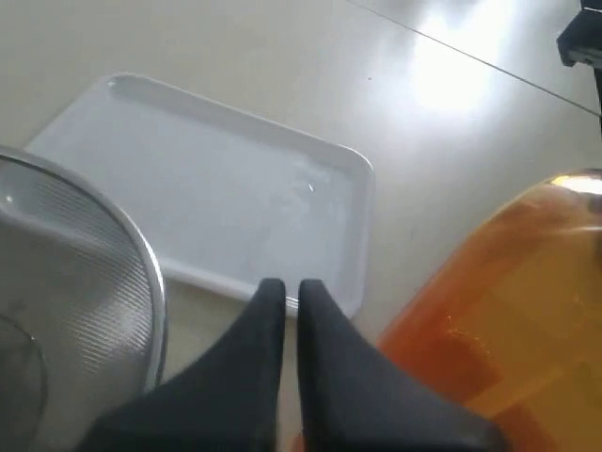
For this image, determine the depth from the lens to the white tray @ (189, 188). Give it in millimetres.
I'd say 356 millimetres.

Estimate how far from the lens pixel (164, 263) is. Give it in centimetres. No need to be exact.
Its depth is about 30 centimetres.

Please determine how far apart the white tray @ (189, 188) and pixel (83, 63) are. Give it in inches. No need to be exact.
Straight line: 7 inches.

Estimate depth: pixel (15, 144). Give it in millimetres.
It's 348 millimetres away.

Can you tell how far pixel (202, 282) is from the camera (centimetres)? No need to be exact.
I'd estimate 29 centimetres.

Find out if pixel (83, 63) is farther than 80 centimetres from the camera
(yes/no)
No.

